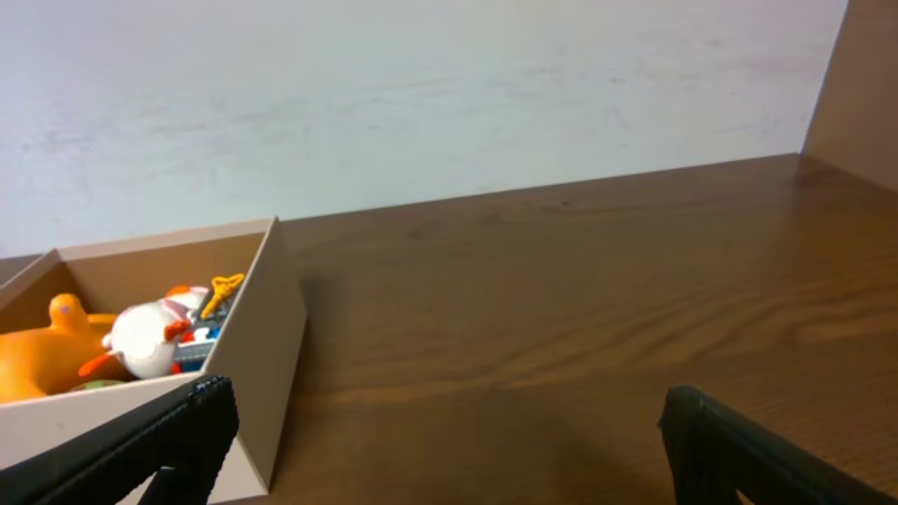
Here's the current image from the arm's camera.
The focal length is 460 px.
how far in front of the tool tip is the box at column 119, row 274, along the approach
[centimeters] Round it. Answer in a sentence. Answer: The box is 26 centimeters ahead.
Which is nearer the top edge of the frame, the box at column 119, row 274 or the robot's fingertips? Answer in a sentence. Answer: The box at column 119, row 274 is closer to the top edge than the robot's fingertips.
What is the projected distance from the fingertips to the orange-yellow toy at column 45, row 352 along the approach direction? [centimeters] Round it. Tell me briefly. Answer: 16 centimeters in the pointing direction.
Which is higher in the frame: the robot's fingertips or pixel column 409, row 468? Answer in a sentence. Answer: The robot's fingertips are higher in the frame.
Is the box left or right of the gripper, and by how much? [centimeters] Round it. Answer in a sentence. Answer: It's 27 centimeters left.
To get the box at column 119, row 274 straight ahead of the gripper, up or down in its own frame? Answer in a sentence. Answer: Move the gripper down.
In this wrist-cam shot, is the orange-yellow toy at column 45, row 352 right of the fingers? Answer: No.
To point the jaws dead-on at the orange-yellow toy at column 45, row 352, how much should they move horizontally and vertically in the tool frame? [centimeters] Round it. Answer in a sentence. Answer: Move 25 centimeters left and 10 centimeters down.
